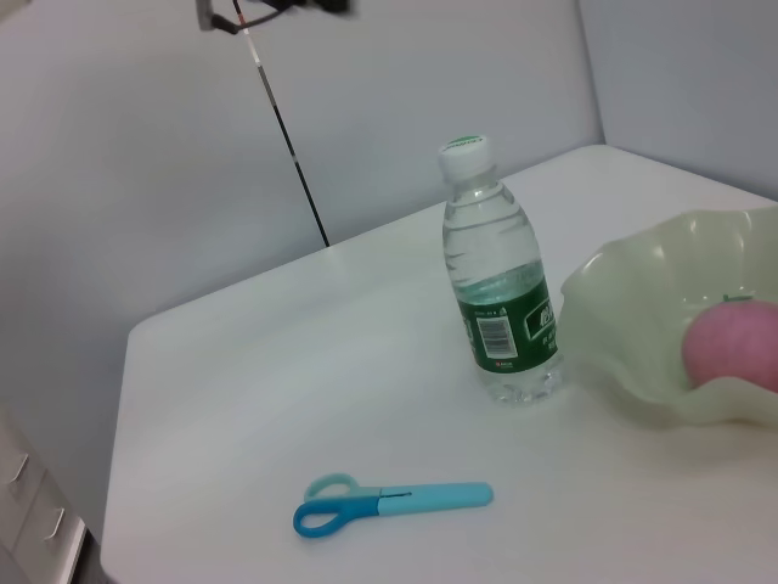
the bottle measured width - 5.8 centimeters
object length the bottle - 17.9 centimeters
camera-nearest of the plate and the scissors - The scissors
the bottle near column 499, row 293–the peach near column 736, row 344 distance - 13.5 centimeters
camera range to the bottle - 45.7 centimeters
